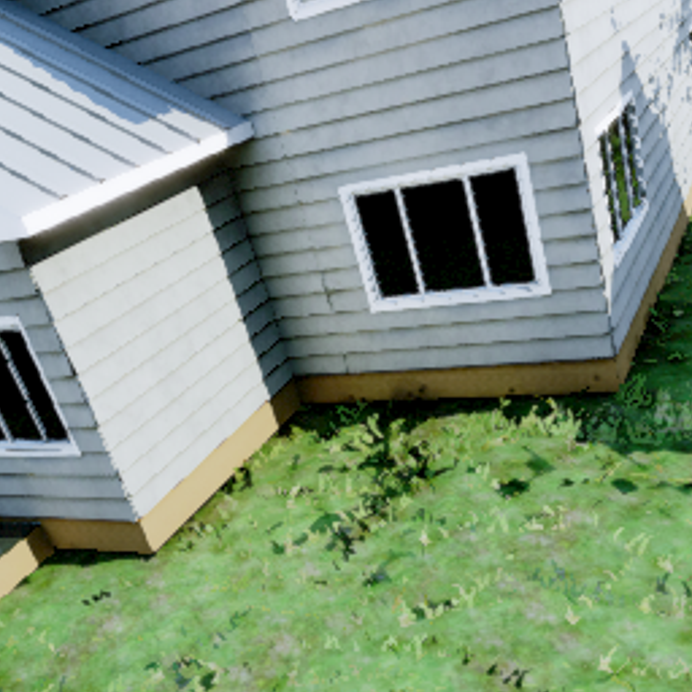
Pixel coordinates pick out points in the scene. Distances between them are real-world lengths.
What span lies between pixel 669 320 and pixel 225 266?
5123mm

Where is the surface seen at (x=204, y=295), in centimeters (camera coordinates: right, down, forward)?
(-146, -49, 907)

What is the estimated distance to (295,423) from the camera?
10.2 meters

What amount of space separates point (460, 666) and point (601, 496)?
2.16 meters

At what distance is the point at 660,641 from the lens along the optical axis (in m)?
5.42

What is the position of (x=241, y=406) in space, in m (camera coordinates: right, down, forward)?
(-1.13, 0.70, 9.47)

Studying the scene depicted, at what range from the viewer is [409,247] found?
8997mm

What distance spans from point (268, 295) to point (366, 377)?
1454 mm

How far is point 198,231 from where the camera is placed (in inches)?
357

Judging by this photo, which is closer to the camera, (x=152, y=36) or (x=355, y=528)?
(x=355, y=528)

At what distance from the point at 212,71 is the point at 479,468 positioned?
488 centimetres

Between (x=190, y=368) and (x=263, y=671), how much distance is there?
3.48 metres

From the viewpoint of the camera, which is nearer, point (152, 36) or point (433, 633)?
point (433, 633)

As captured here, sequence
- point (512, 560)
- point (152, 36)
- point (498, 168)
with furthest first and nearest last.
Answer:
1. point (152, 36)
2. point (498, 168)
3. point (512, 560)

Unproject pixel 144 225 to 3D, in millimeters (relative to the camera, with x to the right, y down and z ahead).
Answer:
(-1907, -1112, 8376)

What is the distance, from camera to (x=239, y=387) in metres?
9.44

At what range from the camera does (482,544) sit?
6938 millimetres

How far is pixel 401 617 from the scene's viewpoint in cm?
627

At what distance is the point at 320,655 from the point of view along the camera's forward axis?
620 cm

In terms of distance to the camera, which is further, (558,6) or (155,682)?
(558,6)

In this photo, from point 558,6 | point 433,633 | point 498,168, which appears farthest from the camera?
point 498,168

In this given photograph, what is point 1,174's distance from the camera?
6.94 metres

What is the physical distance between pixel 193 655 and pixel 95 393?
2.46m
